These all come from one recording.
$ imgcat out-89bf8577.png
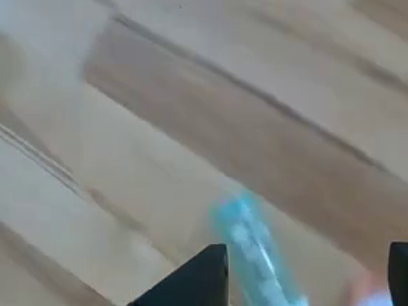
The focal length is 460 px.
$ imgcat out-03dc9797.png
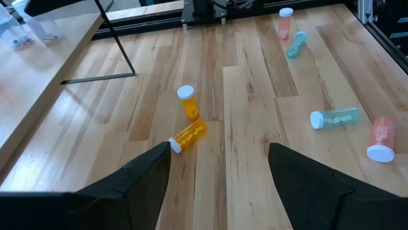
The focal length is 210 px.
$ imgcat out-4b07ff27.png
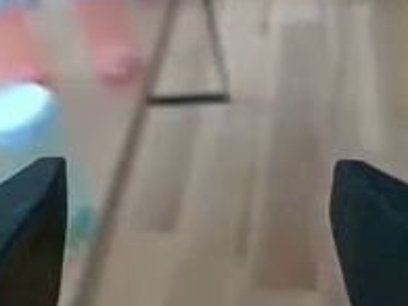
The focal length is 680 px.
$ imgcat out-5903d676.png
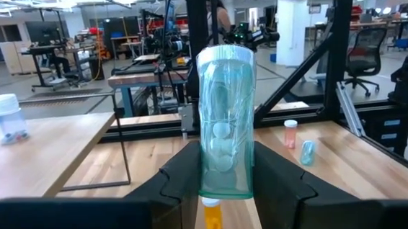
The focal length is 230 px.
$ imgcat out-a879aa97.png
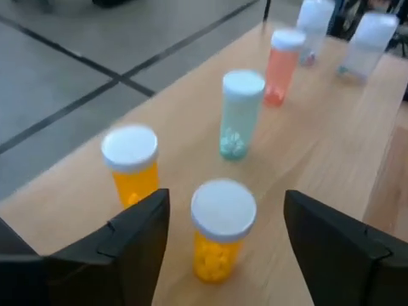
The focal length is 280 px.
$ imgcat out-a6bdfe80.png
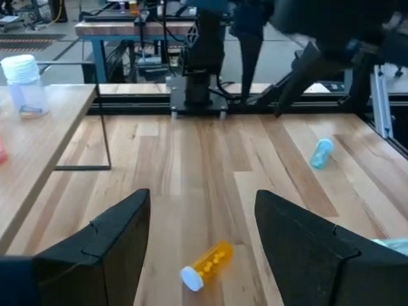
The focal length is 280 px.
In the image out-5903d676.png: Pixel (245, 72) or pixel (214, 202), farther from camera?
Pixel (214, 202).

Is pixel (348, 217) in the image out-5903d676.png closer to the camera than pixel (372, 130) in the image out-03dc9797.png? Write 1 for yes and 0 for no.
1

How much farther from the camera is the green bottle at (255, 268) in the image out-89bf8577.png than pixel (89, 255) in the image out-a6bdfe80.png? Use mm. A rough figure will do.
160 mm.

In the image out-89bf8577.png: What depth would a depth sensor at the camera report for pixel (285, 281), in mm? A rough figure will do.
212 mm.

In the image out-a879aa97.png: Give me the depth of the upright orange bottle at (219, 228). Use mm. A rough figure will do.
105 mm.

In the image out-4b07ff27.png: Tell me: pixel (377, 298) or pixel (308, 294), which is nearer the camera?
Pixel (377, 298).

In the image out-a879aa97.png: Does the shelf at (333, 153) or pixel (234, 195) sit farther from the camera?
The shelf at (333, 153).

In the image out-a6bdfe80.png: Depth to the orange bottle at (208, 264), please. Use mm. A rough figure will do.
315 mm.

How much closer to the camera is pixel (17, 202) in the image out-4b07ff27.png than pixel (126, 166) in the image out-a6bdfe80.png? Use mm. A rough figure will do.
384 mm.

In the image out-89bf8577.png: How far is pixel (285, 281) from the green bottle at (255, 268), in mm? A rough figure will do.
15 mm.

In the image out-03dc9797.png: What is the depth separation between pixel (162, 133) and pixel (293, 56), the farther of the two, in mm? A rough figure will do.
66 mm.

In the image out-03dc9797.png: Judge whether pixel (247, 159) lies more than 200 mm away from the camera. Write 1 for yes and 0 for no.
1

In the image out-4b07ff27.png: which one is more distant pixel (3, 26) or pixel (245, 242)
Pixel (245, 242).

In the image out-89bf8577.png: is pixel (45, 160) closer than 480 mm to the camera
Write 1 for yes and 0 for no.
1

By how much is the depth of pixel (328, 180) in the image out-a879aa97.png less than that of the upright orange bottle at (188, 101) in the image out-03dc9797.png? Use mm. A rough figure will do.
139 mm.

